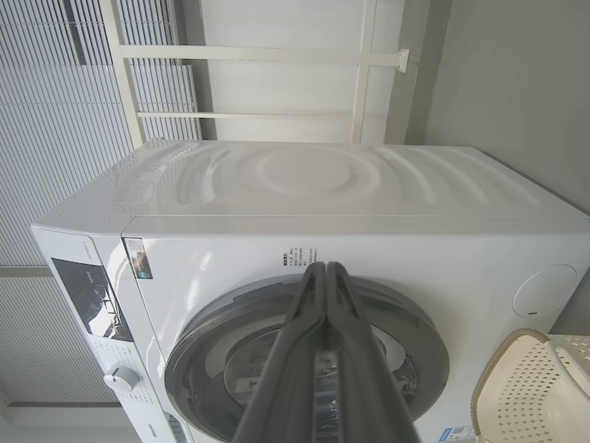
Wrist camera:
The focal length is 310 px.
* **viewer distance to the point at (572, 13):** 20.7 inches.
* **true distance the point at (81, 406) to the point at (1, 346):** 29.6 inches.
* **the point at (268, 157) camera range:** 28.1 inches.
